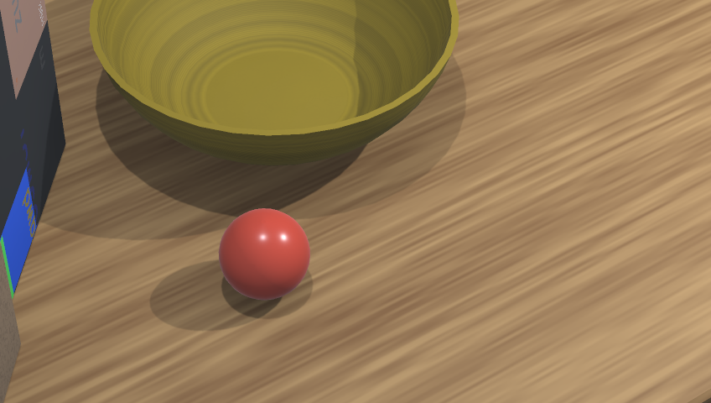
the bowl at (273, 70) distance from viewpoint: 676 millimeters
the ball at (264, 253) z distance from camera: 560 millimeters
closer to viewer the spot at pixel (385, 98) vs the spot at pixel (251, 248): the spot at pixel (251, 248)
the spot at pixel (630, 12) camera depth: 718 millimeters
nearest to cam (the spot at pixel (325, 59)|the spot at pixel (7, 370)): the spot at pixel (7, 370)
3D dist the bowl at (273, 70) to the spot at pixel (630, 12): 172 millimeters
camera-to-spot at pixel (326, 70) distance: 677 millimeters
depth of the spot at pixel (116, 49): 641 millimeters
